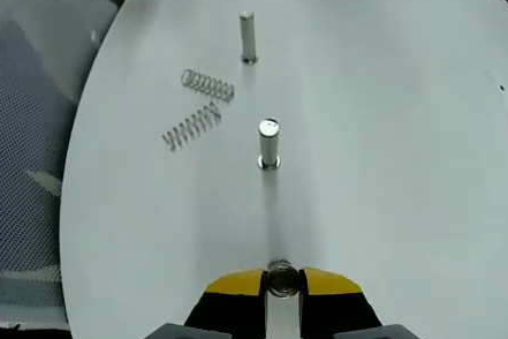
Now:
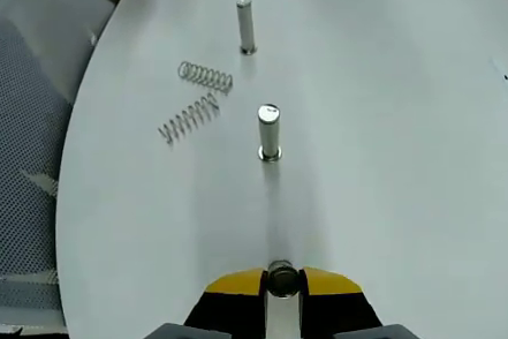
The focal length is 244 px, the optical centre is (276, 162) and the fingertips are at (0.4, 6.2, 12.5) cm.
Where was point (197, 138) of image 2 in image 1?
[199, 145]
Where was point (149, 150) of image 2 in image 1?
[151, 155]
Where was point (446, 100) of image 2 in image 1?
[441, 111]
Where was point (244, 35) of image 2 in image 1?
[246, 45]
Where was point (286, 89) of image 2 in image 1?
[285, 99]
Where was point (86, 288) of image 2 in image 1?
[88, 288]
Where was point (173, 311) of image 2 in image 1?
[173, 311]
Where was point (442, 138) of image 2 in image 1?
[436, 148]
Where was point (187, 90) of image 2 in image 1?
[189, 98]
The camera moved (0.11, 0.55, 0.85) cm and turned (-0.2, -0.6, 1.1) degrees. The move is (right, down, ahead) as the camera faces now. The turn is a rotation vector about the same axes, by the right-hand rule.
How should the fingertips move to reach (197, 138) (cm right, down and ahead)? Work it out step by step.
Match in image 1: (199, 145)
Lens distortion: small
With the camera's turn undone = (199, 145) rotated by (0.2, 0.6, -1.1) degrees = (201, 146)
Shift in y = 146 - 138 = 8 px, too small to triangulate
Depth by eye ≈ 18.2 cm
Right of the camera ≈ -6.1 cm
Down from the camera ≈ -1.8 cm
From the fingertips = (right, down, depth) - fingertips = (-6.1, -1.8, 18.2) - (0.4, 6.2, 12.5) = (-6.5, -8.0, 5.7) cm
Between the fingers? no
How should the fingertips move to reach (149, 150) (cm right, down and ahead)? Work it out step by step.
Match in image 1: (151, 155)
Lens distortion: too large to triangulate
Depth by eye ≈ 17.8 cm
Right of the camera ≈ -10.3 cm
Down from the camera ≈ -0.9 cm
From the fingertips = (right, down, depth) - fingertips = (-10.3, -0.9, 17.8) - (0.4, 6.2, 12.5) = (-10.7, -7.1, 5.3) cm
Between the fingers? no
